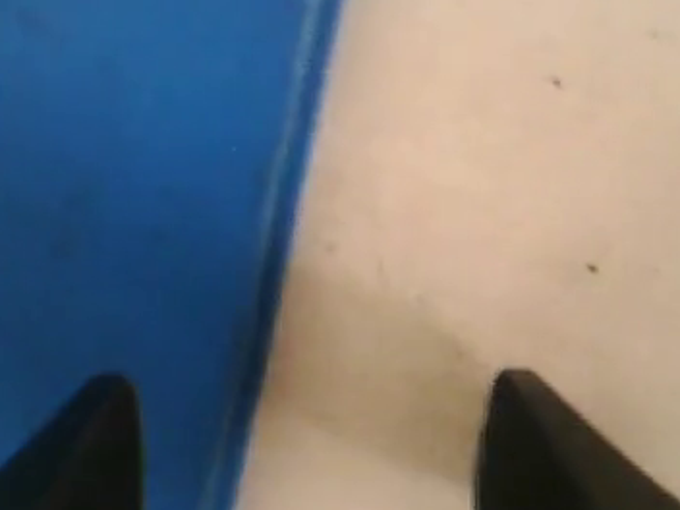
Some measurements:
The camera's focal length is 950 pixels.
**Question:** Is the gripper going to be short of the blue binder at (14,4) even after moving 5cm in the direction it points?
**Answer:** Yep

**Question:** so is the blue binder at (14,4) left of the tool tip or what
**Answer:** Yep

**Question:** In the wrist camera image, does the gripper need to move up or down to point straight at the blue binder at (14,4)?
**Answer:** up

